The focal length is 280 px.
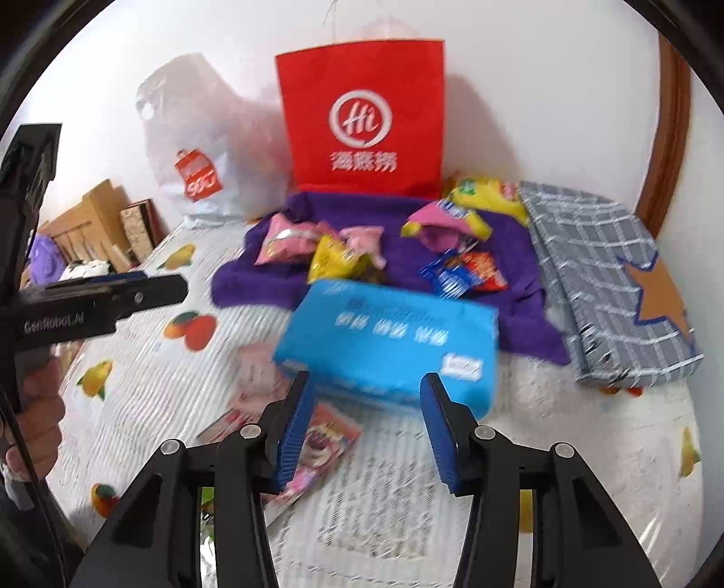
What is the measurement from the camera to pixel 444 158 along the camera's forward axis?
43.4 cm

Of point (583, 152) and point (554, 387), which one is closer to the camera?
point (554, 387)

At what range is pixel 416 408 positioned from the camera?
186mm

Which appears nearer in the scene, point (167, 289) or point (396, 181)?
point (167, 289)

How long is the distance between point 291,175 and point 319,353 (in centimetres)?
37.3

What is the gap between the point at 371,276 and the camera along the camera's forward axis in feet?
0.895

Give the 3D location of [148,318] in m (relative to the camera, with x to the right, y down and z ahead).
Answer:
(-0.303, 0.015, 0.297)

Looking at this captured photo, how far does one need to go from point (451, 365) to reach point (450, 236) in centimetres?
17.1

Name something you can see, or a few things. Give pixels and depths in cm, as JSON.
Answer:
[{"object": "purple towel", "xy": [254, 281], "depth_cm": 27.8}, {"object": "blue pack", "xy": [389, 344], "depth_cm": 18.7}]

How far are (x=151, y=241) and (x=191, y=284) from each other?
0.561 meters

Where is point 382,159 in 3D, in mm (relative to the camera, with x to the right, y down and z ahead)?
(20, -208, 353)

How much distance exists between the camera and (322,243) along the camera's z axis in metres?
0.304

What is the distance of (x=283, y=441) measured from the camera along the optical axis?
0.241 feet

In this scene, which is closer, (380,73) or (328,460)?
(328,460)

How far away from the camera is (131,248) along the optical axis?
67.5 cm

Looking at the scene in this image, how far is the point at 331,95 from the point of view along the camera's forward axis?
29.3 cm

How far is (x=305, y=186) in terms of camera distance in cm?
41.3

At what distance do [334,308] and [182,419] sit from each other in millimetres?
183
